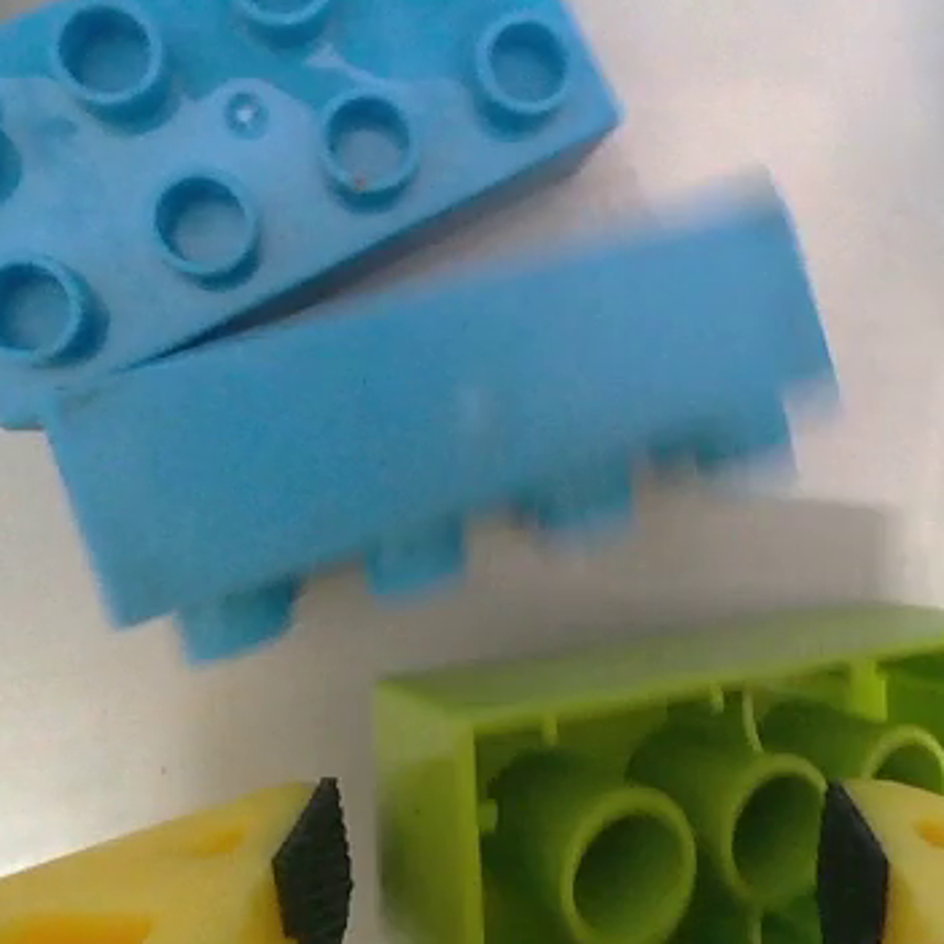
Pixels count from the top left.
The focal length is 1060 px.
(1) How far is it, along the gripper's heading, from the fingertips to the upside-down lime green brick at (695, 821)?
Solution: ~0.2 in
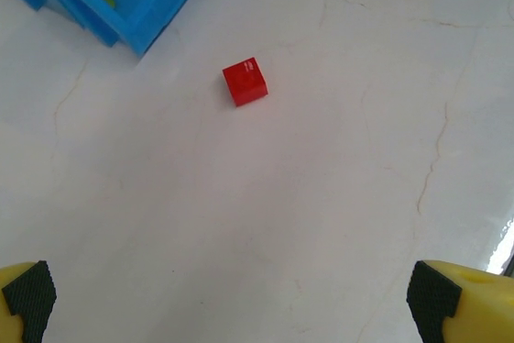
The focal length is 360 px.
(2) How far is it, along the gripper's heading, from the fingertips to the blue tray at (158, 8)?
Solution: ~11.9 in
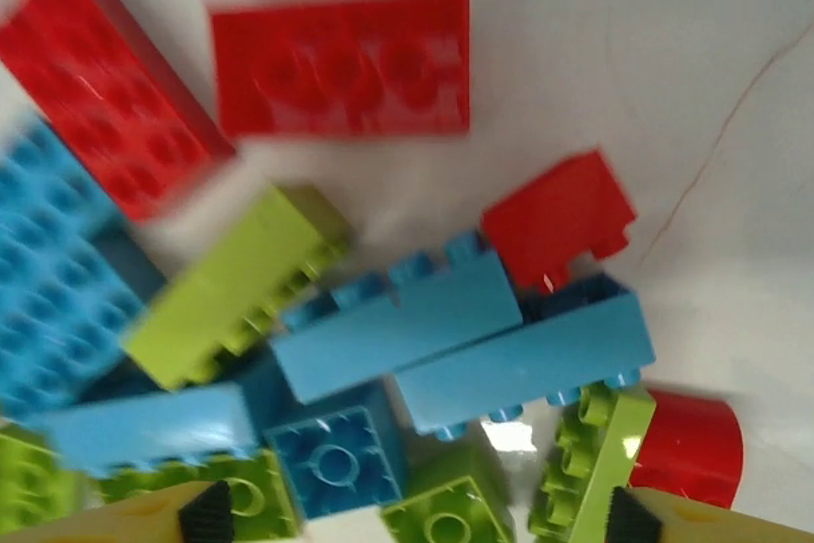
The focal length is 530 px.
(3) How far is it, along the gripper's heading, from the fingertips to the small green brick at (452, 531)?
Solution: ~1.8 in
